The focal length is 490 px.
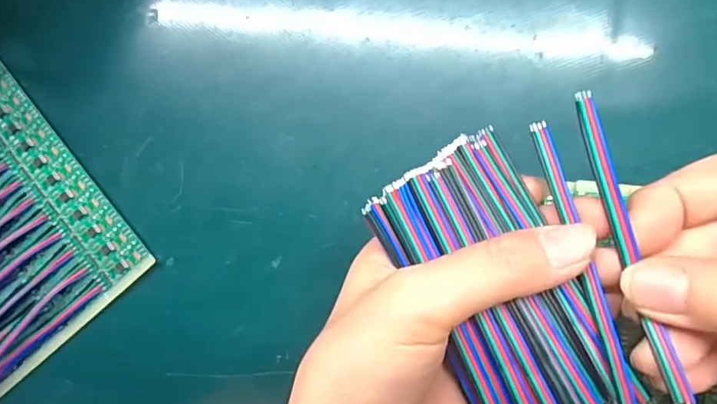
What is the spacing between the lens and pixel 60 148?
248 mm

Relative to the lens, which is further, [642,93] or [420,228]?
[642,93]

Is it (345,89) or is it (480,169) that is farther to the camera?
(345,89)

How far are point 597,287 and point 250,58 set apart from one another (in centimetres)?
18.6

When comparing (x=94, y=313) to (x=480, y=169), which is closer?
(x=480, y=169)

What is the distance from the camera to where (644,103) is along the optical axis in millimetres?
255

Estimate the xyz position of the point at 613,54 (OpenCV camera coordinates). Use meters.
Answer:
(0.124, -0.073, 0.252)

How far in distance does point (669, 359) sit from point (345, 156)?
6.13 inches

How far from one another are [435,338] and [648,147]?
0.557 feet

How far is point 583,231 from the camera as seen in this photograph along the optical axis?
0.17 meters

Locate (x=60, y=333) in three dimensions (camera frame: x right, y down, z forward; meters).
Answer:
(-0.157, 0.069, 0.248)

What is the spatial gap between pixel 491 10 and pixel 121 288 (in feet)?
0.78

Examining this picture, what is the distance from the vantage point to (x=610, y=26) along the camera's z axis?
0.827ft

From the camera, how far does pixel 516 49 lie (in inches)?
9.84

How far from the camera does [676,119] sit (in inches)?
10.05

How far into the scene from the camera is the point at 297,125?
25.0 centimetres

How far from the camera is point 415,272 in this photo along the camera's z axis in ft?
0.52

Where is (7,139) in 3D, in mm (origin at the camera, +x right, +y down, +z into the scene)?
(-186, -33, 245)

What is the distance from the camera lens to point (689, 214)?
169 millimetres

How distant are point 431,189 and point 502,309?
0.05 metres

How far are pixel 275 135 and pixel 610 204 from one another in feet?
0.51
